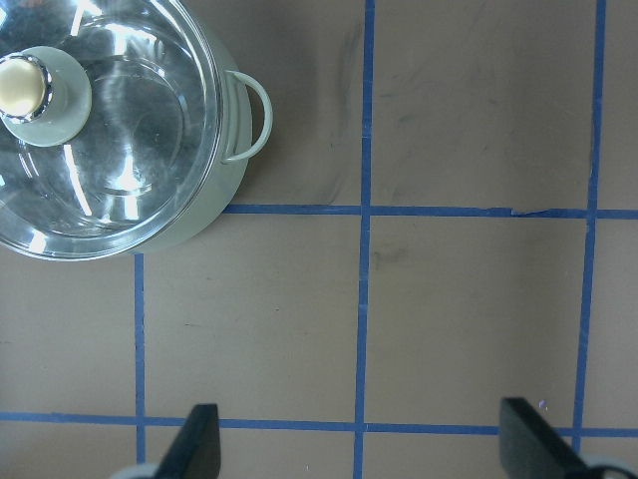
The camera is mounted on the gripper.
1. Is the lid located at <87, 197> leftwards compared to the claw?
Yes.
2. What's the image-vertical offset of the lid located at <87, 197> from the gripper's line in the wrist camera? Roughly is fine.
0.07 m up.
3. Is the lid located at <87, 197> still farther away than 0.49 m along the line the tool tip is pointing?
No.
